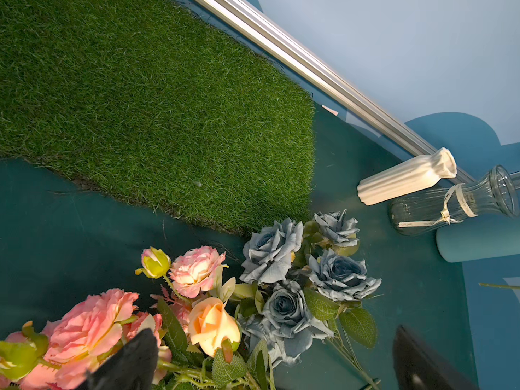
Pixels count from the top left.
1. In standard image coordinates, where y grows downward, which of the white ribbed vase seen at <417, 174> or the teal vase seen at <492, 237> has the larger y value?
the teal vase
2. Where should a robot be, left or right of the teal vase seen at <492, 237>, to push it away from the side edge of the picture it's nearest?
right
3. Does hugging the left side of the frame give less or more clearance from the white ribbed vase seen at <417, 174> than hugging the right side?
more
